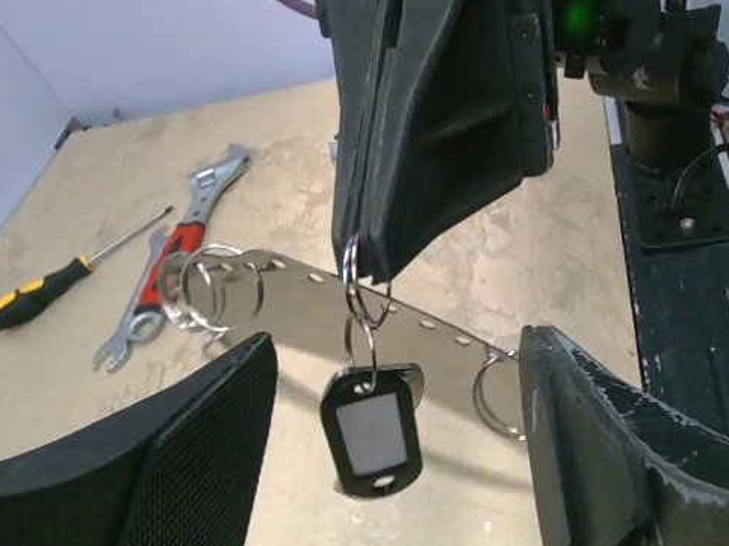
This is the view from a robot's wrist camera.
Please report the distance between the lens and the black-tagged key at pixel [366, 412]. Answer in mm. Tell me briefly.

From the lens, the black-tagged key at pixel [366, 412] is about 136 millimeters away.

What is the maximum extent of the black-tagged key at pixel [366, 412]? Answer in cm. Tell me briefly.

The longest visible dimension of the black-tagged key at pixel [366, 412] is 2.7 centimeters.

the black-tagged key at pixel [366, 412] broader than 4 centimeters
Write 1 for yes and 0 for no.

0

